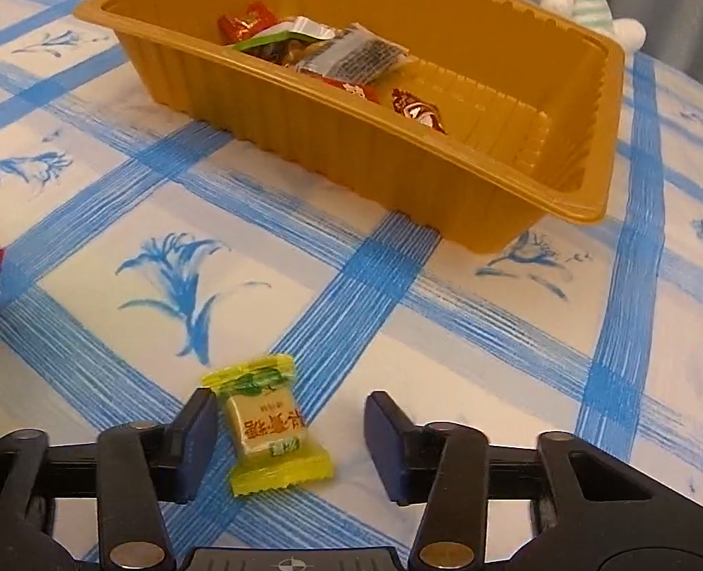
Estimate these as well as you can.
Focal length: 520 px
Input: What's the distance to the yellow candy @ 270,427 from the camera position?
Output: The z-distance from the camera to the yellow candy @ 270,427 is 15.4 centimetres.
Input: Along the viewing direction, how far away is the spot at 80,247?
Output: Seen from the camera, the spot at 80,247 lies at a depth of 20.0 centimetres.
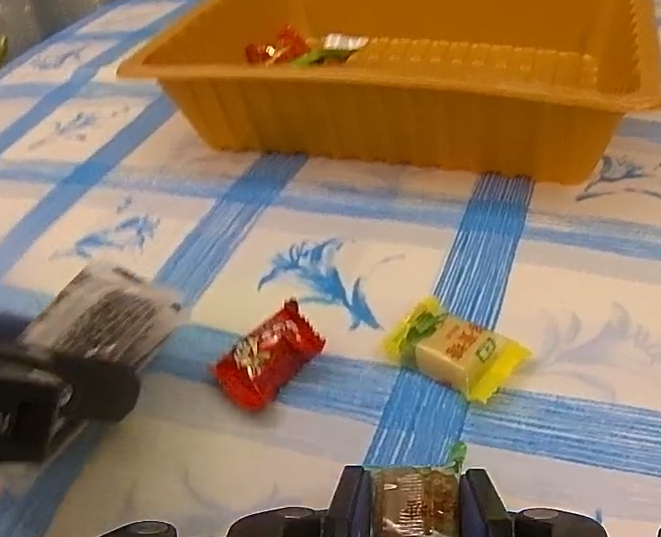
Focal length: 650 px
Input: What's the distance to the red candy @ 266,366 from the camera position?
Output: The z-distance from the camera to the red candy @ 266,366 is 22.0 centimetres.
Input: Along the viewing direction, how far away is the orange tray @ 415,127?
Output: Seen from the camera, the orange tray @ 415,127 lies at a depth of 30.9 centimetres.
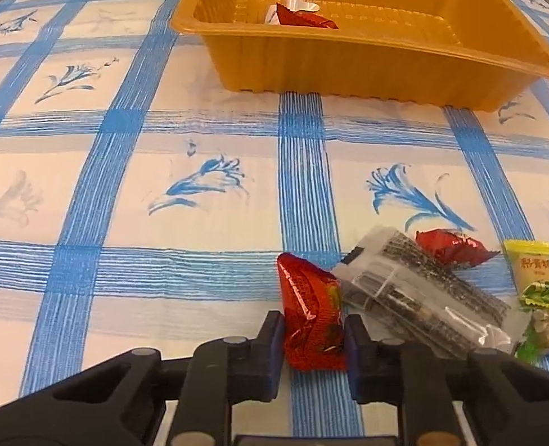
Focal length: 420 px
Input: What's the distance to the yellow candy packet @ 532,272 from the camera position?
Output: The z-distance from the camera to the yellow candy packet @ 532,272 is 18.4 centimetres.
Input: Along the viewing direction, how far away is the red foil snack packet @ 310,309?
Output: Seen from the camera, the red foil snack packet @ 310,309 lies at a depth of 14.9 centimetres.
